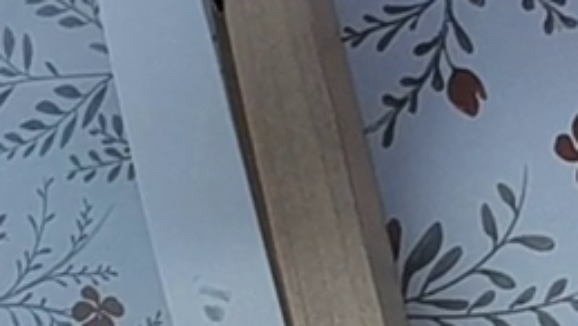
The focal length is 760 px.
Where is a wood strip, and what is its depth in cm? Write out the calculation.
Location: (320, 206)
Edge pixels: (253, 162), (362, 136)
Size in the image = sqrt((362 - 253)**2 + (162 - 136)**2) = 112 px
Real size ~ 2.3 cm
Distance = focal length * real size / size in the image = 760 * 2.3 / 112 = 15.6 cm
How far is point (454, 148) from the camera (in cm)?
16.7
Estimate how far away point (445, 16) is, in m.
0.170
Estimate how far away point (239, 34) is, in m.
0.155
